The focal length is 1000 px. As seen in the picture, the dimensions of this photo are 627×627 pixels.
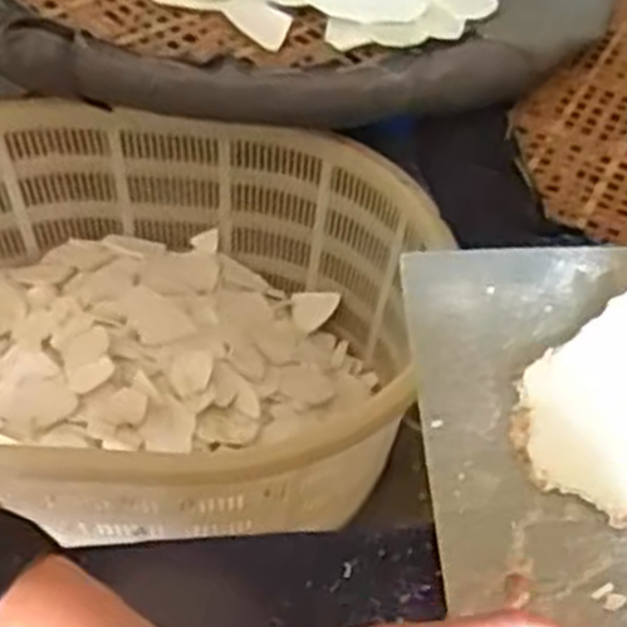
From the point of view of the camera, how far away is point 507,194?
39.84 inches

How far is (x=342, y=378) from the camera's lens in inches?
44.66

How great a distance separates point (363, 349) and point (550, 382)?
680 millimetres

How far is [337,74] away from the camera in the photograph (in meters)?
1.07

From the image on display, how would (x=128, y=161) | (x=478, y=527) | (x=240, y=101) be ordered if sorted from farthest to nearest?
(x=128, y=161) > (x=240, y=101) > (x=478, y=527)

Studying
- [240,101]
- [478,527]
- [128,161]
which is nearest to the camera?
[478,527]

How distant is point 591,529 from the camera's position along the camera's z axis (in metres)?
0.42

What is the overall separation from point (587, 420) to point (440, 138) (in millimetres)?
629

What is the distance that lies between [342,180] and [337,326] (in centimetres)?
17.4

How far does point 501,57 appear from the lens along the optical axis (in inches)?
42.49

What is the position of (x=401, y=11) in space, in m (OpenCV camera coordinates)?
(0.101, -0.329, 1.134)

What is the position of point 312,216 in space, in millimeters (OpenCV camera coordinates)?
(2, -105, 1129)

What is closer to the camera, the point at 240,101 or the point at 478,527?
the point at 478,527

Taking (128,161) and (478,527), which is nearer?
(478,527)

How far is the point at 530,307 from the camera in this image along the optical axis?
51.6 centimetres

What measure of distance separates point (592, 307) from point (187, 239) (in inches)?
28.66

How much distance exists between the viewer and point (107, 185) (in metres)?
1.16

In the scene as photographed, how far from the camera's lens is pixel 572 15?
114.4 cm

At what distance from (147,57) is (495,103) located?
36.0 cm

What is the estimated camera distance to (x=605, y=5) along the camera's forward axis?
1166mm

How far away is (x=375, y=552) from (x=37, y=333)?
671 millimetres

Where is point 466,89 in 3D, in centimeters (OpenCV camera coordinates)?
(16.5, -23.6, 107.7)

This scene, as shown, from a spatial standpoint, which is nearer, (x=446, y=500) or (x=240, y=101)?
(x=446, y=500)
